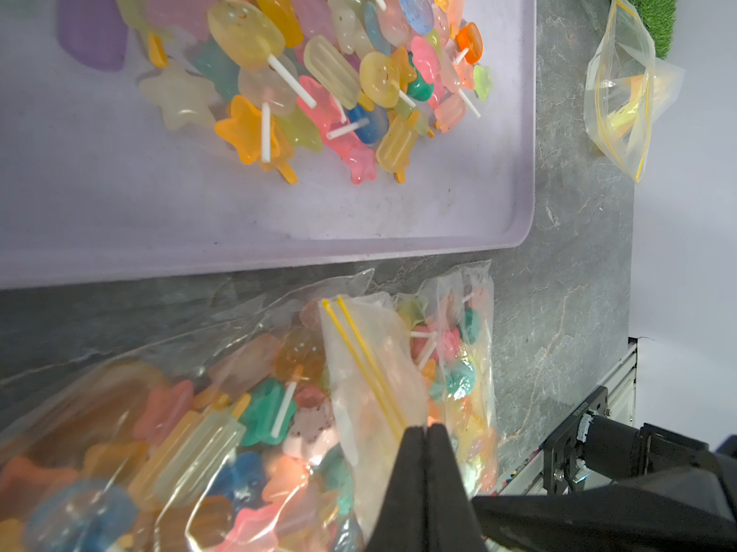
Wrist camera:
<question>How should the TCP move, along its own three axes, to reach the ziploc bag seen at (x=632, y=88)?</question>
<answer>237 mm to the right / 90 mm up / 330 mm forward</answer>
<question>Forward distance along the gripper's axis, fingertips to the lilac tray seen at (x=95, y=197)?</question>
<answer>33 mm</answer>
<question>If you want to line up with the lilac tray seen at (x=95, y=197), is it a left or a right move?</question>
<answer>left</answer>
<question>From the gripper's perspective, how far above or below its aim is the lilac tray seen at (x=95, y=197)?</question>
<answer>61 mm up</answer>
